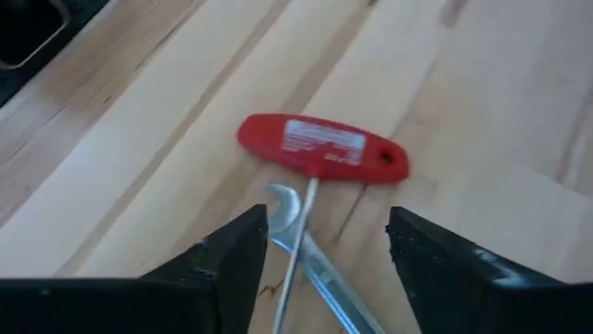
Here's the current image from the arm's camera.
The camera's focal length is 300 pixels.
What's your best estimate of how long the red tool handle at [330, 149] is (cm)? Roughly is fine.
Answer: I'd say 8 centimetres.
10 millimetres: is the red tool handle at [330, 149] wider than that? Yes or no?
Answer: yes
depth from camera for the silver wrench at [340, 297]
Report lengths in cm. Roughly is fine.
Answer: I'd estimate 12 centimetres.
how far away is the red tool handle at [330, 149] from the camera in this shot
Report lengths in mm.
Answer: The red tool handle at [330, 149] sits about 130 millimetres away.
